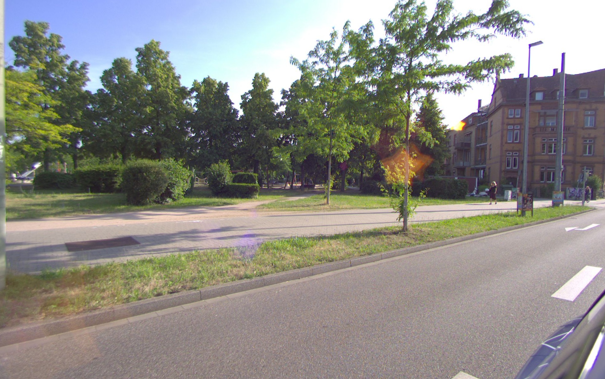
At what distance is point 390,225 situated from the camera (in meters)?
10.6

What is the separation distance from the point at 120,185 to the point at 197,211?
4.61m

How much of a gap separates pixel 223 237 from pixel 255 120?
2435cm

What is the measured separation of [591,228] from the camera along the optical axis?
12821mm

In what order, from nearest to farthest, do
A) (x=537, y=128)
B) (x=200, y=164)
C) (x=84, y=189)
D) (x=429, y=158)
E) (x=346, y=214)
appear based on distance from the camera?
(x=346, y=214) → (x=84, y=189) → (x=200, y=164) → (x=429, y=158) → (x=537, y=128)

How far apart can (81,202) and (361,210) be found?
1282cm

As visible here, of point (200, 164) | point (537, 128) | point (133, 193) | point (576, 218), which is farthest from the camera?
point (537, 128)

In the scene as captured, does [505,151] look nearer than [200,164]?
No

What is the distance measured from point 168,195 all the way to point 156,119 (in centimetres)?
1433

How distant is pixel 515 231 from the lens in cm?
1136

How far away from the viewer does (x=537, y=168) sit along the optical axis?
43.9 metres

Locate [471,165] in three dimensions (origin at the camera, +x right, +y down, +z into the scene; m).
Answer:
(32.83, -4.42, 62.18)

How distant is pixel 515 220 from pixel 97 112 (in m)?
36.9

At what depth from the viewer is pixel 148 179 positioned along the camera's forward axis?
1424 centimetres

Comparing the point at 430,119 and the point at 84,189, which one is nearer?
the point at 84,189

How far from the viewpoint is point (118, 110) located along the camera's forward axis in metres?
33.0

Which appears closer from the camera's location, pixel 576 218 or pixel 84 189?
pixel 576 218

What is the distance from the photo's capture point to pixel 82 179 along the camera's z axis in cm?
2155

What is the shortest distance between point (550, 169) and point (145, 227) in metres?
51.5

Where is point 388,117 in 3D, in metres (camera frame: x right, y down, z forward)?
(2.58, -2.08, 9.61)

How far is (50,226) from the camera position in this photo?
26.8 ft

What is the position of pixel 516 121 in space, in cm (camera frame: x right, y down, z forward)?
(3071, -937, 4600)

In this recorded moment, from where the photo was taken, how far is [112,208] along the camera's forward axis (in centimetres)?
1302
